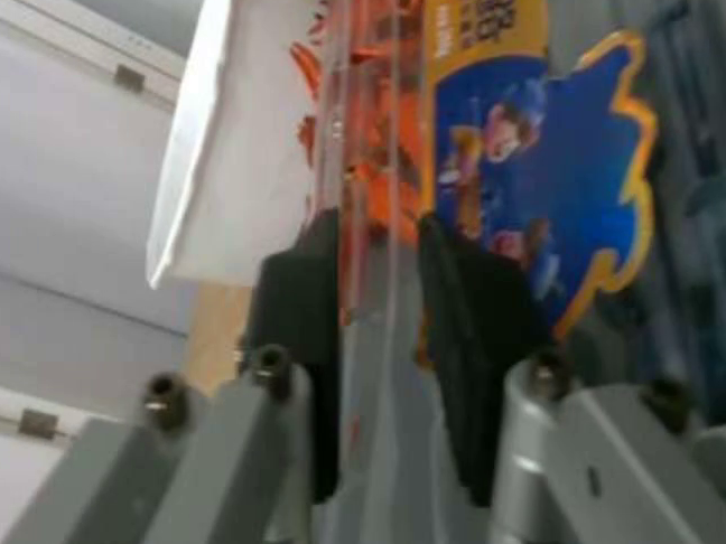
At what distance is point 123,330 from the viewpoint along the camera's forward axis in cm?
102.6

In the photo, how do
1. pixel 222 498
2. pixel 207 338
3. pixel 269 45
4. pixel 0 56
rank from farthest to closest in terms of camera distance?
pixel 0 56 > pixel 207 338 > pixel 269 45 > pixel 222 498

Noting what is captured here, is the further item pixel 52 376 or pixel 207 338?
pixel 52 376

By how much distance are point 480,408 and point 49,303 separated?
3.512 ft

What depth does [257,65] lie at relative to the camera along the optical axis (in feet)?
1.10

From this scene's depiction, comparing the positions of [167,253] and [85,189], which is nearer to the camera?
[167,253]

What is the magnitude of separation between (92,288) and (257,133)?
831 millimetres

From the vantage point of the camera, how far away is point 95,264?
3.291 ft

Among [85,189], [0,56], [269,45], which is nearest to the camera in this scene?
[269,45]

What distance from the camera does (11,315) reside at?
887 millimetres

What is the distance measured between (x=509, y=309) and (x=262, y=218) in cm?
27.9

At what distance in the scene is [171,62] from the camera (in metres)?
0.88

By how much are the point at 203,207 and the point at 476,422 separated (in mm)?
282

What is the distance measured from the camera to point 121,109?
0.86 metres

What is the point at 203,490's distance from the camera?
6.5 cm

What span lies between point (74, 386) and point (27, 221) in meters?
0.29

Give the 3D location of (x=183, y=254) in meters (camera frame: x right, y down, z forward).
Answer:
(-0.123, -0.008, 0.364)

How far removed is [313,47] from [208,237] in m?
0.12

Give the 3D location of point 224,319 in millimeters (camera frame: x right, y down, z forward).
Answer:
(-150, 39, 582)

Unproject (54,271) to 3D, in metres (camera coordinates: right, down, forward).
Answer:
(-0.582, 0.000, 0.991)

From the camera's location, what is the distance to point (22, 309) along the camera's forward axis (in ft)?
3.02

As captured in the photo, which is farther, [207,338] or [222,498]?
[207,338]

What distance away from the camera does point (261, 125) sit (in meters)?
0.34
